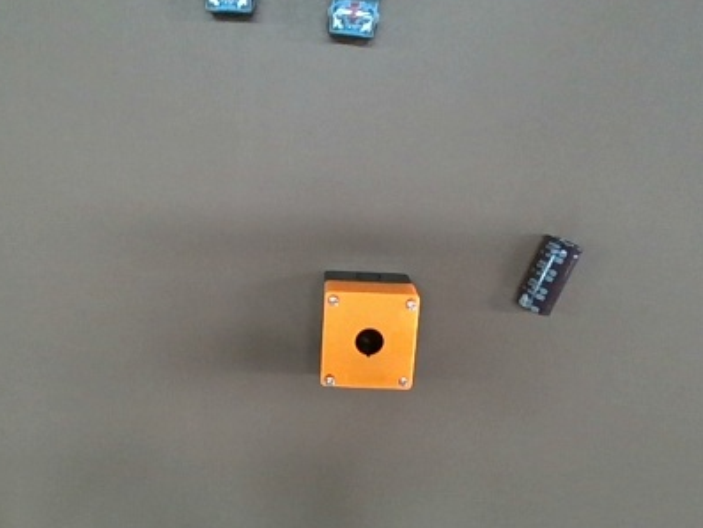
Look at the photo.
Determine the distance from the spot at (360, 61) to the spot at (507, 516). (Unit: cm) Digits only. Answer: 43.3
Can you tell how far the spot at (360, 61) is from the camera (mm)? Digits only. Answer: 532
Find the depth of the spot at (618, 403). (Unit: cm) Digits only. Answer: 61.7
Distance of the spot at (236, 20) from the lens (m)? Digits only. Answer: 0.520
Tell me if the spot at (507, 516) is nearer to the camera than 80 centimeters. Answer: yes
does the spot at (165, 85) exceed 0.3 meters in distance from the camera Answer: yes
